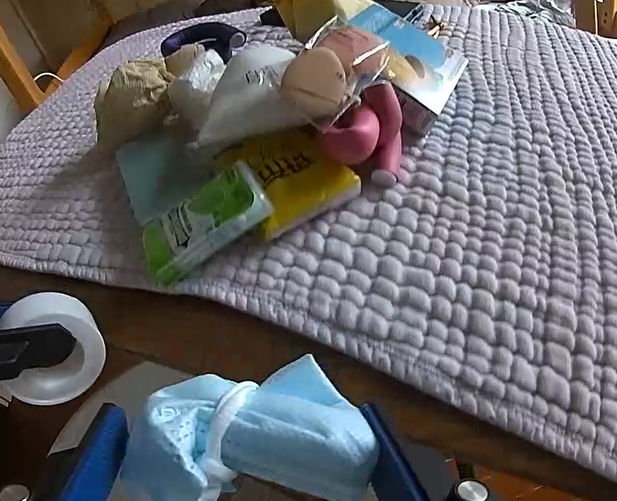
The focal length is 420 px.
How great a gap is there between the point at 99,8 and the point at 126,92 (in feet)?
7.777

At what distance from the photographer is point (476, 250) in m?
0.203

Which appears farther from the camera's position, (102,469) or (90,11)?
(90,11)

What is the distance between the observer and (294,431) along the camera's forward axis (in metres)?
0.098

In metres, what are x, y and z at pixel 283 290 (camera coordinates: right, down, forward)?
(-0.012, 0.019, 0.201)

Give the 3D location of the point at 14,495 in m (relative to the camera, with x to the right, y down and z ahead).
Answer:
(-0.057, 0.047, 0.056)

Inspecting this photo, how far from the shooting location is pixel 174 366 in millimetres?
191

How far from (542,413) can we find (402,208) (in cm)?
12.5

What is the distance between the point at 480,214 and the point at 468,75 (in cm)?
16.6

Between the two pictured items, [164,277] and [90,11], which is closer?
[164,277]

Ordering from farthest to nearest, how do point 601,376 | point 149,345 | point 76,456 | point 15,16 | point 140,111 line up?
point 15,16 → point 140,111 → point 149,345 → point 601,376 → point 76,456

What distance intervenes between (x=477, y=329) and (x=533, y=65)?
29.3cm

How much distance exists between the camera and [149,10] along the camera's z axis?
1.934 metres

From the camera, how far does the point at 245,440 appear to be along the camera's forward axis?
0.099 meters

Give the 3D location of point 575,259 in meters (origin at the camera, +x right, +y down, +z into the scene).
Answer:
(0.143, -0.001, 0.191)

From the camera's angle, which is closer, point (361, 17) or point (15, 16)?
point (361, 17)

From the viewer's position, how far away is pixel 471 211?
0.219 m

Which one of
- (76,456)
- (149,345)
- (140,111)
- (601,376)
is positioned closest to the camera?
(76,456)

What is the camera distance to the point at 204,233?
202mm

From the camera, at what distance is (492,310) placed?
0.593 feet

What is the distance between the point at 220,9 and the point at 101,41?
0.651m

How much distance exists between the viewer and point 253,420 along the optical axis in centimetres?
10.2

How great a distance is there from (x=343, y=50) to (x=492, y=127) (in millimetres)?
127
